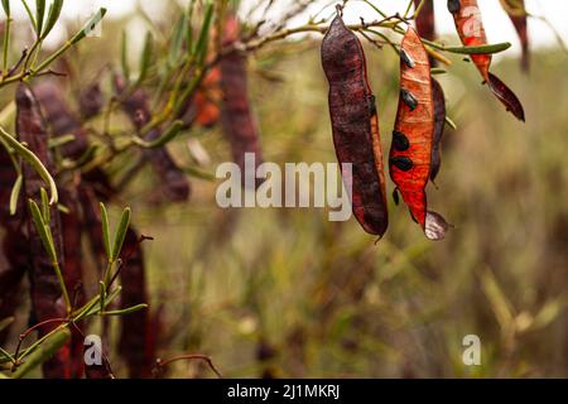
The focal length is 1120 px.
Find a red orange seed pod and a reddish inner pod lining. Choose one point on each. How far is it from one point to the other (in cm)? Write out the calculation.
Red orange seed pod: pixel (355, 124), depth ≈ 36.4 cm
Reddish inner pod lining: pixel (414, 135), depth ≈ 36.7 cm
Gap in the image plane ≈ 2.0 cm
Depth gap = 36.7 - 36.4 = 0.3 cm
Distance = √(gap in the image plane² + depth gap²) = √(2.0² + 0.3²) = 2.0 cm
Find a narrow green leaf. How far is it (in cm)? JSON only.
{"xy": [479, 48], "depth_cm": 36.9}
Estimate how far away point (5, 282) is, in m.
0.44
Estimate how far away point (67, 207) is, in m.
0.45
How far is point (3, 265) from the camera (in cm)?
43.8
